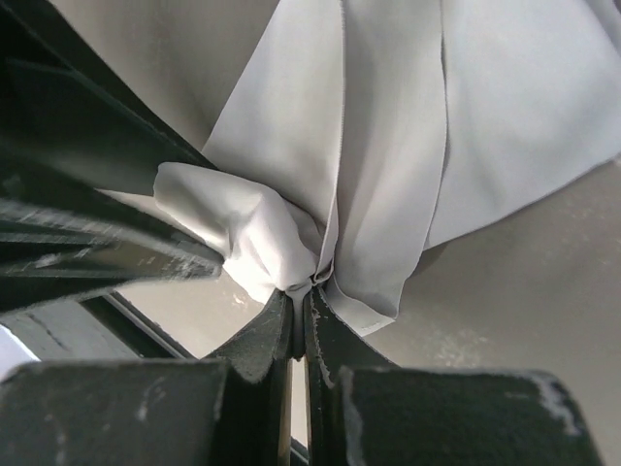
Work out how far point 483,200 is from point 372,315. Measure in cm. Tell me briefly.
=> approx 5.5 cm
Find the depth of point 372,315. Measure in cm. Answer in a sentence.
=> I'd estimate 13.5 cm.
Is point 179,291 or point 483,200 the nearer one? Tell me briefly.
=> Closer: point 483,200
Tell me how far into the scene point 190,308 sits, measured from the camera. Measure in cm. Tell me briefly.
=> 20.2 cm from the camera.
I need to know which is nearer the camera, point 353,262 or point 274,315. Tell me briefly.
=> Closer: point 274,315
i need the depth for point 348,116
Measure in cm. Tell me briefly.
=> Approximately 11.3 cm.
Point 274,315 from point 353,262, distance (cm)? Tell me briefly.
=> Just about 3.6 cm.
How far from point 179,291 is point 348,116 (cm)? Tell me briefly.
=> approx 13.6 cm
